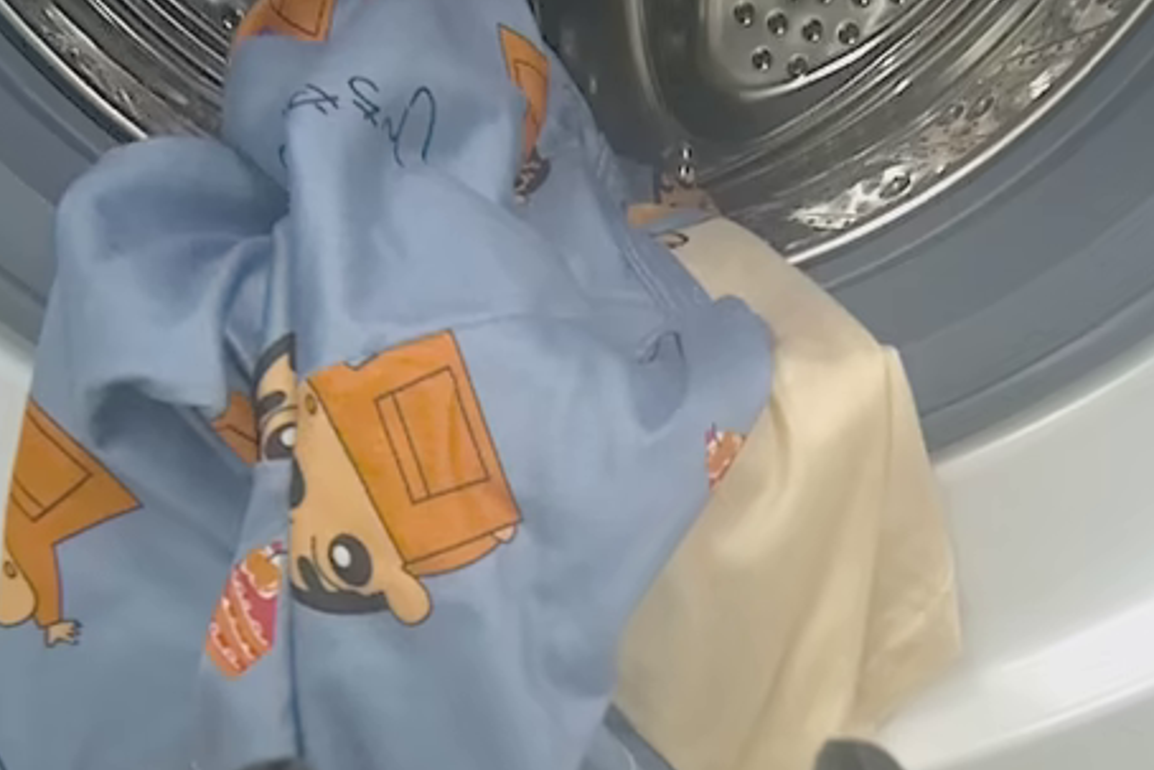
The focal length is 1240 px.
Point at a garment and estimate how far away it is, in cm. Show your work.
Location: (392, 390)
Endpoints: (24, 415), (676, 540)
Size in the image = √((676 − 24)² + (540 − 415)²) = 664 px
Physical size ≈ 11.1 cm
Depth = focal length × physical size ÷ size in the image = 1240 × 11.1 ÷ 664 = 20.7 cm
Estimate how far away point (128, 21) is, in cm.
25.7
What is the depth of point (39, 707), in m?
0.219
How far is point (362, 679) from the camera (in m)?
0.196
